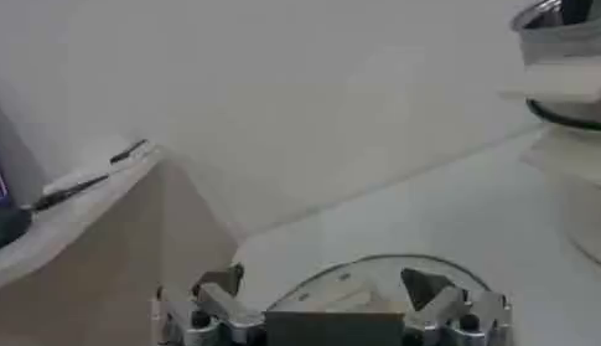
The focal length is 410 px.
Need depth of the point at 257,4 from the camera. Reply in plain English.

0.60 m.

How far is the point at 98,129 from where the picture was taken? Reply in plain English.

Roughly 0.67 m.

Which one is more distant from the lens: the point at 381,89 or the point at 524,50? Reply in plain English.

I think the point at 381,89.

